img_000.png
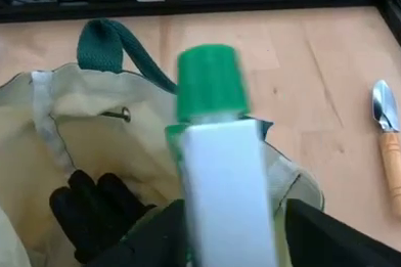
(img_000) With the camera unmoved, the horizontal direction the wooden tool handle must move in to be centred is left.
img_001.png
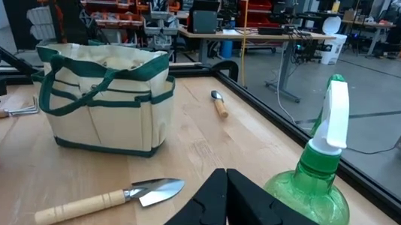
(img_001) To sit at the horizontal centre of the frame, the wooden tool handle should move right.
